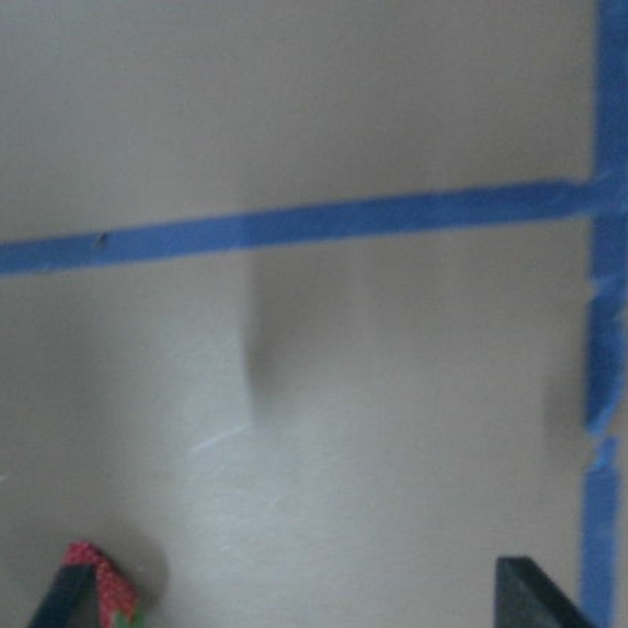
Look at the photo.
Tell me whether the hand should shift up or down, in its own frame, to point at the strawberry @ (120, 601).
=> down
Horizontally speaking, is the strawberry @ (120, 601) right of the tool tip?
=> no
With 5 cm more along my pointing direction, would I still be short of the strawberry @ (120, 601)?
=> no
